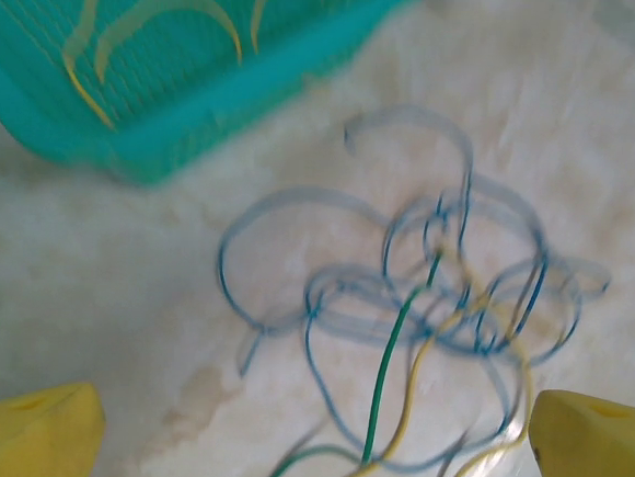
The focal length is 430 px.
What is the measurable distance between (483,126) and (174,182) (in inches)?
9.23

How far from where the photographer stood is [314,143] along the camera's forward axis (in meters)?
0.302

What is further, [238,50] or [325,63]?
[238,50]

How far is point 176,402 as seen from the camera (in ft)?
0.737

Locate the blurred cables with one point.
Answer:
(429,304)

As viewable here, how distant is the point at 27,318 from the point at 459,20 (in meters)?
0.393

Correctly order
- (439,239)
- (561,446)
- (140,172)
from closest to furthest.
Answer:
(561,446) < (140,172) < (439,239)

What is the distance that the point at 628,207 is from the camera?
0.334m

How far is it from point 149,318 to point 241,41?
0.209 metres

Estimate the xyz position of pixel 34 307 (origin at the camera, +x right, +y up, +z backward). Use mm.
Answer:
(-154, -37, -229)

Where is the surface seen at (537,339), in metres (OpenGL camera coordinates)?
(0.142, -0.065, -0.277)

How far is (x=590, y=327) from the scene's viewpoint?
28.8 centimetres

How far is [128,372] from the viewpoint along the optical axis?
226 millimetres

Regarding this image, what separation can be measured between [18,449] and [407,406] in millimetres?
213

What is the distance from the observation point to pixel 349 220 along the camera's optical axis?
0.285m

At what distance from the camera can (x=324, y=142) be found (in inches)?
11.97

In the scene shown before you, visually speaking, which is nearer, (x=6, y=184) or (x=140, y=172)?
(x=140, y=172)

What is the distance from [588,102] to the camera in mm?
370
